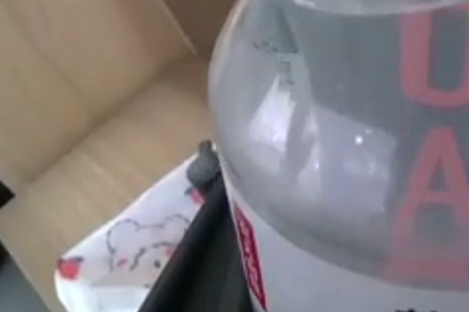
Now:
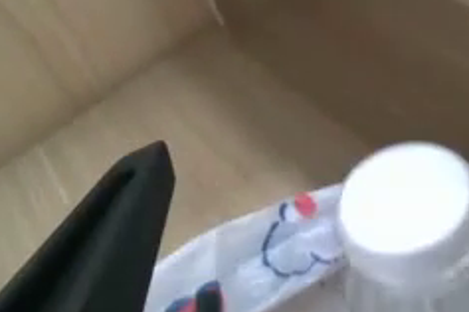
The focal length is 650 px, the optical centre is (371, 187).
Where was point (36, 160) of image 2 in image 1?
[77, 158]
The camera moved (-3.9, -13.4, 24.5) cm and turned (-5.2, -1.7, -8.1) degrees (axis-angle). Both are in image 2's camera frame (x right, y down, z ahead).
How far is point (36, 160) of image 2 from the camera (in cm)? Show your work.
Same point in image 1: (77, 158)
Lens distortion: small
With the camera's turn undone = (77, 158) rotated by (5.2, 1.7, 8.1) degrees = (108, 60)
Shift in y = 60 − 160 = -100 px
Pixels from centre = 60 − 187 = -127 px
Depth = (focal length × move down − pixels from centre × move ahead) / shift = (650 × (-13.4) − (-127) × 24.5) / (-100) = (-8710 − (-3111.5)) / (-100) = -5598.5 / (-100) = 56.0 cm
